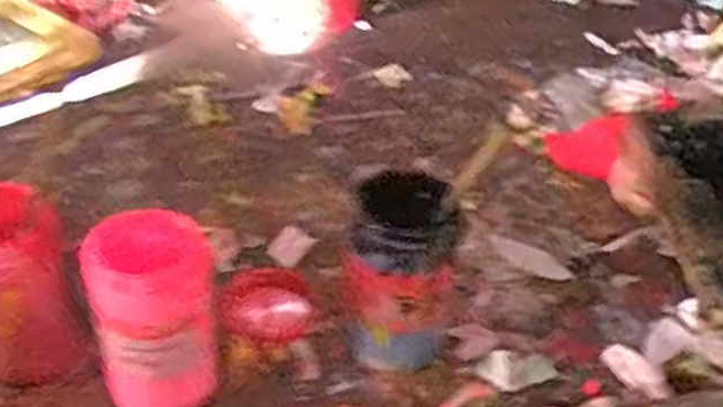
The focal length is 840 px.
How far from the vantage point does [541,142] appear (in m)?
1.076

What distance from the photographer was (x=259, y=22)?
52.76 inches

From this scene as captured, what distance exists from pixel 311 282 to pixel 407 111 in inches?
13.75

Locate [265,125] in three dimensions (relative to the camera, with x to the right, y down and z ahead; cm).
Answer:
(-12.7, -10.4, 110.8)

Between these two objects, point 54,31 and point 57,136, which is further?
point 54,31

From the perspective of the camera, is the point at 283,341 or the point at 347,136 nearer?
the point at 283,341

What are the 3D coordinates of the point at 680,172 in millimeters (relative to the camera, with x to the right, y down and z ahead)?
(340, -33, 950)

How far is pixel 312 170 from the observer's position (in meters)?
1.021

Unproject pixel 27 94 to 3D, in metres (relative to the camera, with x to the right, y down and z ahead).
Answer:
(-0.460, -0.152, 1.123)

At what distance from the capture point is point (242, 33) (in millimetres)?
1261

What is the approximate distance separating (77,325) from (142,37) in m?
0.665

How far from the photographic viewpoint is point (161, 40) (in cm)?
127.4

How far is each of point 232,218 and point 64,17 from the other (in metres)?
0.492

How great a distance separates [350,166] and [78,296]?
0.427m

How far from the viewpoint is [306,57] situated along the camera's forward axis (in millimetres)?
1252

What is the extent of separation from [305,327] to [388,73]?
51.1 centimetres

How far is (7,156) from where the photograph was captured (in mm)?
1044

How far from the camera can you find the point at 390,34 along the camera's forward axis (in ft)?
4.402

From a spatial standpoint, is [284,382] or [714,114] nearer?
[284,382]

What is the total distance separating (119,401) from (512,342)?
0.367m

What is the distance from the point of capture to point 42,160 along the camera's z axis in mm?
1007

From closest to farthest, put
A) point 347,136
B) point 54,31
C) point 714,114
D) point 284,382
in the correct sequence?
point 284,382
point 714,114
point 347,136
point 54,31

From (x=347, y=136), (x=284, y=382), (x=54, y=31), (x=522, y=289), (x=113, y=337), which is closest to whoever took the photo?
(x=113, y=337)
